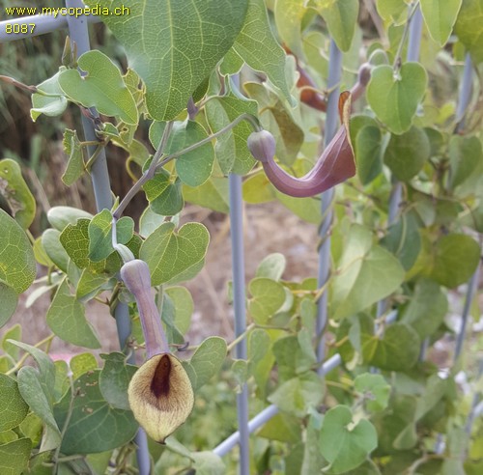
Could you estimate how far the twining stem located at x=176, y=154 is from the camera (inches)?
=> The depth is 10.6in.
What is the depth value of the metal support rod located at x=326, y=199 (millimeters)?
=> Maybe 366mm.
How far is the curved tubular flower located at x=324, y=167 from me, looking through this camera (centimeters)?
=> Somewhere near 27.0cm.
